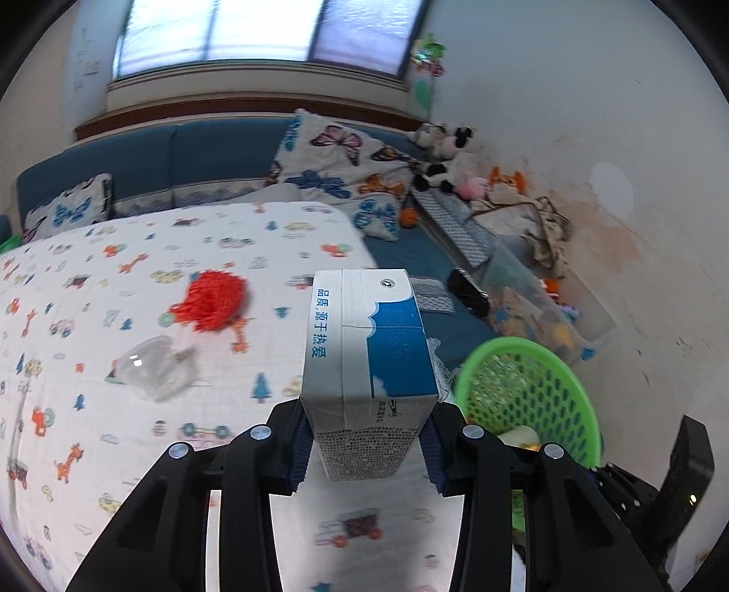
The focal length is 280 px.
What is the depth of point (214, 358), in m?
0.25
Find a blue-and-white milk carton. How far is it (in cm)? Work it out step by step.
Location: (365, 364)
Opposite edges: (303, 377), (433, 370)
Apparent span = sqrt((433 - 303)**2 + (377 - 370)**2) = 130 px
Real span ~ 4.0 cm
Distance = focal length * real span / apparent span = 280 * 4.0 / 130 = 8.6 cm
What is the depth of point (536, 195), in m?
0.86
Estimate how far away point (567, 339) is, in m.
0.57
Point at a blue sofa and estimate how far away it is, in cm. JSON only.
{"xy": [191, 155], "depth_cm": 84.7}
